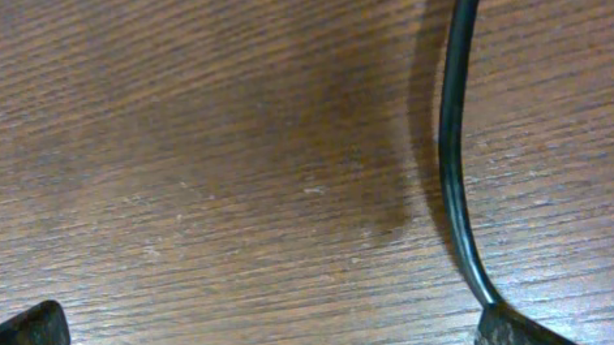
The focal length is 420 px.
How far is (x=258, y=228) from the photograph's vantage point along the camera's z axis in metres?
0.131

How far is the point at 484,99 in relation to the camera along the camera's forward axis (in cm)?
11.9

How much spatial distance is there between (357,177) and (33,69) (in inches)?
4.27

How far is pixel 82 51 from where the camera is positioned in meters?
0.126

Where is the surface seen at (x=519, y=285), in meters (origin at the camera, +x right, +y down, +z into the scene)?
(0.061, 0.033, 0.127)

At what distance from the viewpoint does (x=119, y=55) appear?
126 mm

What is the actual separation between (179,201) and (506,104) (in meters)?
0.099

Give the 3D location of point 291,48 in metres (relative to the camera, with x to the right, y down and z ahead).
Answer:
(-0.005, -0.036, 0.121)

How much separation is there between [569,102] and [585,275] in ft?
0.160

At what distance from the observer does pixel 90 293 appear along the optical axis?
0.139 m

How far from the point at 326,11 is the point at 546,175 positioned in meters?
0.076

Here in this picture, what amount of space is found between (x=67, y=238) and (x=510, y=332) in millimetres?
131

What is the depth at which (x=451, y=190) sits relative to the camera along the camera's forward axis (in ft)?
0.393

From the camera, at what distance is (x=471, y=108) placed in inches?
4.72

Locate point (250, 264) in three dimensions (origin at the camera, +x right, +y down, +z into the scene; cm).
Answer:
(-1.8, 2.9, 13.3)

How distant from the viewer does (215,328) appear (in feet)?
0.451

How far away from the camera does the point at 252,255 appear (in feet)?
0.434

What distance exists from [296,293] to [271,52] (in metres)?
0.074
